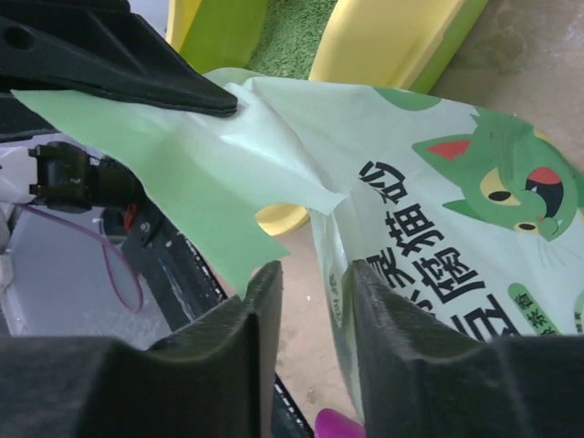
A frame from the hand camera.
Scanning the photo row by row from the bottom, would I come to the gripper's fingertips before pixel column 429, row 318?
No.

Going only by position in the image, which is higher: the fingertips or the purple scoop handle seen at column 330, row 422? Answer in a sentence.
In the image, the fingertips appear higher than the purple scoop handle seen at column 330, row 422.

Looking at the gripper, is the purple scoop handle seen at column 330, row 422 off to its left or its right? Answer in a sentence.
Measured against the claw, the purple scoop handle seen at column 330, row 422 lies right.

